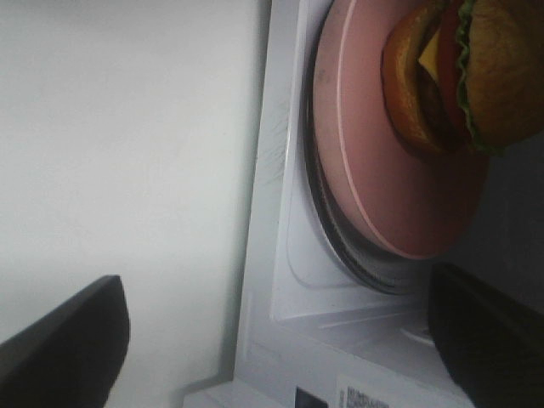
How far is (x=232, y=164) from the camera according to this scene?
0.285 meters

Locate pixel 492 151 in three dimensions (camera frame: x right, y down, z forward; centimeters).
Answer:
(14.5, -2.4, 28.1)

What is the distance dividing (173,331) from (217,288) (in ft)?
0.122

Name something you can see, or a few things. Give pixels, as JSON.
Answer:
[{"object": "small label", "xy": [372, 401]}]

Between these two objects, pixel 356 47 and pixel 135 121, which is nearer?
pixel 135 121

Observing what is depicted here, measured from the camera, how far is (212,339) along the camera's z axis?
277mm

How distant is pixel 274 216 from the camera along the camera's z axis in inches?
9.62

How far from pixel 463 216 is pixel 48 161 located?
296 mm

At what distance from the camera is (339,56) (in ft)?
0.723

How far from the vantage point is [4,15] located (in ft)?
0.656

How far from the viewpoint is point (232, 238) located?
28.3 cm

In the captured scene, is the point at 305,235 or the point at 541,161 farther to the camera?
the point at 541,161

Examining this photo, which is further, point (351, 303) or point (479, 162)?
point (479, 162)

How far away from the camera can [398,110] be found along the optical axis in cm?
29.1

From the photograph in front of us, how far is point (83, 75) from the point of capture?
0.735 ft

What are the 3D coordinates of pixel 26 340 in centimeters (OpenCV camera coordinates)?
(-4.3, 2.7, 7.6)

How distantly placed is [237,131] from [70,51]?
0.360 ft

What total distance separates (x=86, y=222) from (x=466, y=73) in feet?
0.750
